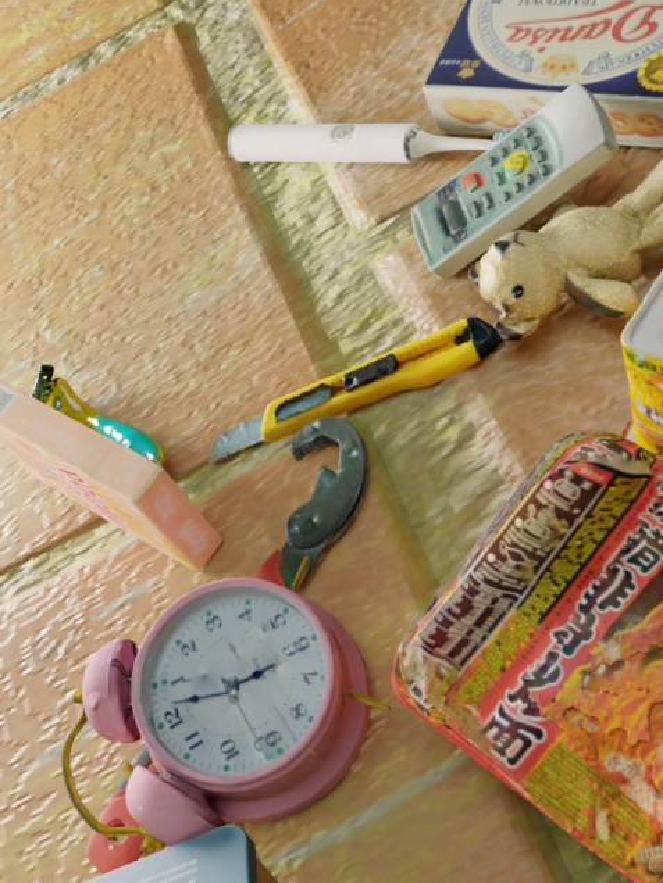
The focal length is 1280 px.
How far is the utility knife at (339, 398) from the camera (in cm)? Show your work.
Edges: (210, 455), (500, 331)
Actual size across the line of sight ≈ 18.6 cm
Size in the image = sqrt((500 - 210)^2 + (455 - 331)^2) = 315 px
Distance from the camera = focal length * actual size / size in the image = 1280 * 18.6 / 315 = 75.6 cm
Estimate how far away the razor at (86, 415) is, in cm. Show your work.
Edges: (38, 372), (164, 463)
Actual size across the line of sight ≈ 9.7 cm
Size in the image = sqrt((164 - 38)^2 + (463 - 372)^2) = 155 px
Distance from the camera = focal length * actual size / size in the image = 1280 * 9.7 / 155 = 80.1 cm
